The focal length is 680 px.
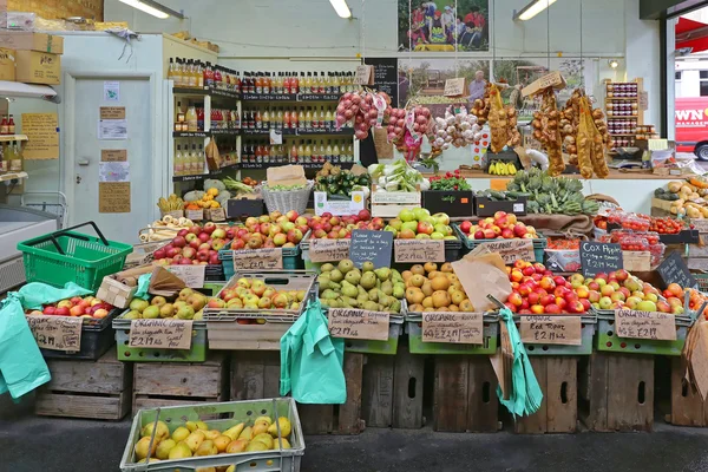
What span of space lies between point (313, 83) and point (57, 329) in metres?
6.21

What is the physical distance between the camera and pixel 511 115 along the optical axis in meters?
5.91

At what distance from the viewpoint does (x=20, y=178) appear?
24.4 feet

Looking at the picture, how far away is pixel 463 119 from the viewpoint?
6.29 metres

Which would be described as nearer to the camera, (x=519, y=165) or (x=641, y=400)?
(x=641, y=400)

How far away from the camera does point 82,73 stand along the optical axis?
7523mm

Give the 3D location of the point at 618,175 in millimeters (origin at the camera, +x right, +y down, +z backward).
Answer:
(3055, -701, -7816)

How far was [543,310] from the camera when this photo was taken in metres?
3.67

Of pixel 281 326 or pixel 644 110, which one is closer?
pixel 281 326

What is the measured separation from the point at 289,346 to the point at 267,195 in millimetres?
2519

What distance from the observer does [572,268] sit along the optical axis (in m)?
4.49

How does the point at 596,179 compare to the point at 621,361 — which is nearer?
the point at 621,361

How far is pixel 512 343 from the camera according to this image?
3484 millimetres

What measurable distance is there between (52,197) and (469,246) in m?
5.26

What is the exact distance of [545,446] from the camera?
11.7 ft

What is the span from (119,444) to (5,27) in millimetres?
5171

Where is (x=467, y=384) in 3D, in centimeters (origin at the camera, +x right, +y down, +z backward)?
(63, 81, -373)

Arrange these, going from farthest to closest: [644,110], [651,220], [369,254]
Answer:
[644,110] > [651,220] > [369,254]

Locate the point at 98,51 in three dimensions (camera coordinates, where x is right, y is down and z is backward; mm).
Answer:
(-2839, -2052, -7531)

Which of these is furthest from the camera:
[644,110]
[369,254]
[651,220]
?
[644,110]

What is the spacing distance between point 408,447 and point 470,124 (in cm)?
353

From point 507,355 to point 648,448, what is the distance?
35.3 inches

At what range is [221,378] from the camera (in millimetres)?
3770
